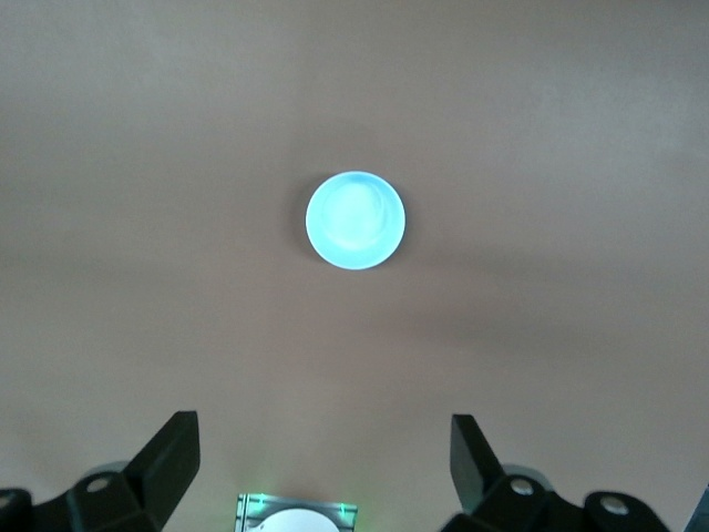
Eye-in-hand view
### Is the arm lined up on the blue bowl at (355, 218), give or take 40 millimetres?
No

### What advance is still needed to bring the fingertips level with the blue bowl at (355, 218)?
406 millimetres

